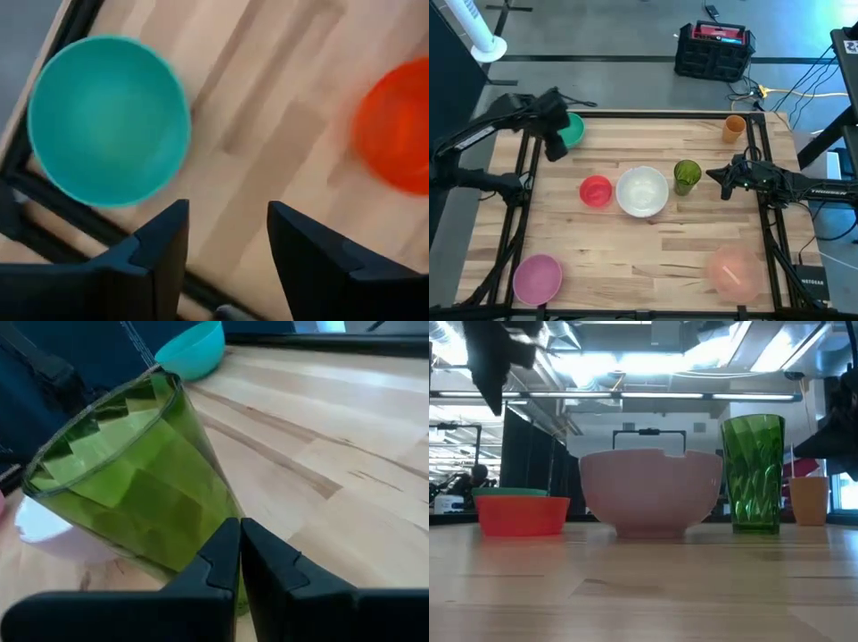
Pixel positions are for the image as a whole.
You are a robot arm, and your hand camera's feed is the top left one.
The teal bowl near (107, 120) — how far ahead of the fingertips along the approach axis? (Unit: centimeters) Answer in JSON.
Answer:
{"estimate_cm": 21.2}
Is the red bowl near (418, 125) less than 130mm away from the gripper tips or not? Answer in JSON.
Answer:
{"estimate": false}
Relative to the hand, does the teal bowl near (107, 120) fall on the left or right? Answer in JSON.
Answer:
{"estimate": "left"}
